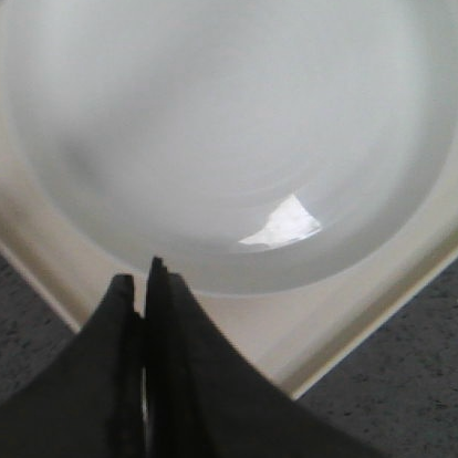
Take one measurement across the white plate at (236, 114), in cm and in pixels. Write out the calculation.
Physical span ≈ 17.8 cm
Edges: (12, 121), (457, 121)
Span in the image = 457 − 12 = 445 px
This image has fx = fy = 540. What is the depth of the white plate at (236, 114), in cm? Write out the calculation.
Distance from the camera = focal length × physical span / span in the image = 540 × 17.8 / 445 = 21.6 cm
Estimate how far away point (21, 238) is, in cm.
23.9
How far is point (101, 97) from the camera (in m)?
0.237
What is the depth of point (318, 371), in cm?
22.9
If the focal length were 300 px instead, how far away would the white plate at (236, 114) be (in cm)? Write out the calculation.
Distance from the camera = focal length × physical span / span in the image = 300 × 17.8 / 445 = 12.0 cm
